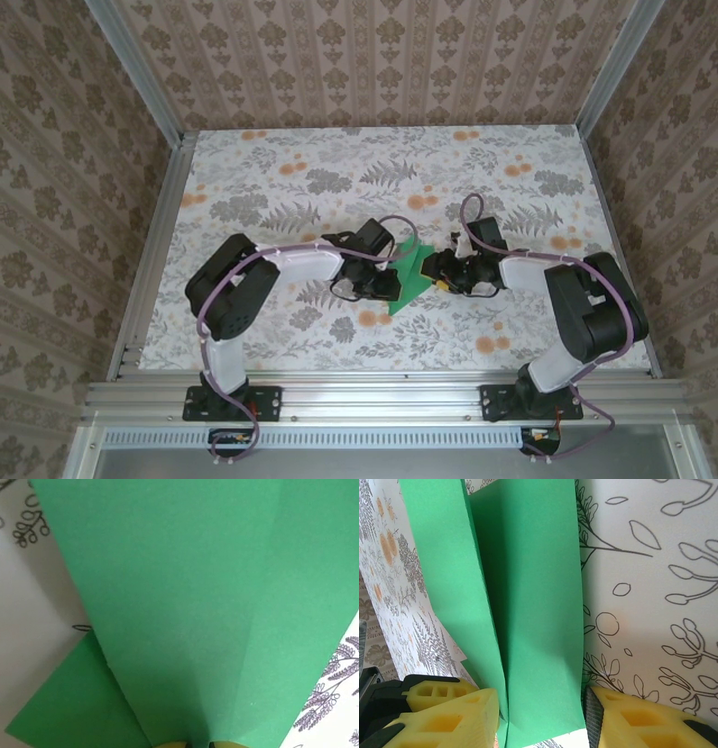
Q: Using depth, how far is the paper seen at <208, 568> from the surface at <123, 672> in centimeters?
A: 2.9 centimeters.
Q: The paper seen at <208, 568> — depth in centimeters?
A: 7.9 centimeters.
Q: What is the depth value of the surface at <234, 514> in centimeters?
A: 7.8 centimeters.
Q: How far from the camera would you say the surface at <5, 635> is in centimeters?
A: 6.6 centimeters.
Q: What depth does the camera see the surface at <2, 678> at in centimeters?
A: 6.7 centimeters.
